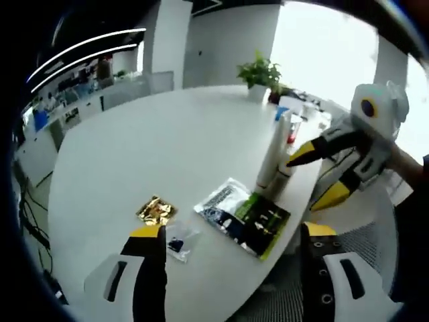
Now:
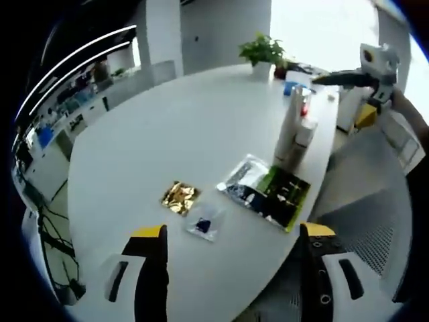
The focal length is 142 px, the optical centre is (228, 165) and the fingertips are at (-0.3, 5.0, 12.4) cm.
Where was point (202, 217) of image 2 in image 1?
[175, 237]
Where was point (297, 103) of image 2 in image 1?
[284, 131]
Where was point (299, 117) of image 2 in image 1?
[285, 145]
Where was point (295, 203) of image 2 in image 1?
[273, 232]
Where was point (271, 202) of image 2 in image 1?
[247, 230]
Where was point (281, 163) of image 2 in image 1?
[263, 190]
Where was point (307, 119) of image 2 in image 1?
[293, 147]
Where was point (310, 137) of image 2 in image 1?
[294, 167]
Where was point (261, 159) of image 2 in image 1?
[243, 184]
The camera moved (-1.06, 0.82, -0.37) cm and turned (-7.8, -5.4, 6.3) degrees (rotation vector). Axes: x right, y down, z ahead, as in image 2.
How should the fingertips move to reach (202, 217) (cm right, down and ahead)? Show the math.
Same point in image 1: (175, 237)
Lens distortion: too large to triangulate
Depth by eye ≈ 23.3 cm
Right of the camera ≈ -4.5 cm
Down from the camera ≈ 9.1 cm
From the fingertips = (right, down, depth) - fingertips = (-4.5, 9.1, 23.3) - (-0.3, 5.0, 12.4) = (-4.2, 4.1, 10.9) cm
Between the fingers? no
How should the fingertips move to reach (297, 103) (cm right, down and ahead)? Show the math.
Same point in image 1: (284, 131)
Lens distortion: too large to triangulate
Depth by eye ≈ 18.4 cm
Right of the camera ≈ 10.5 cm
Down from the camera ≈ -9.4 cm
From the fingertips = (right, down, depth) - fingertips = (10.5, -9.4, 18.4) - (-0.3, 5.0, 12.4) = (10.8, -14.4, 6.0) cm
Between the fingers? no
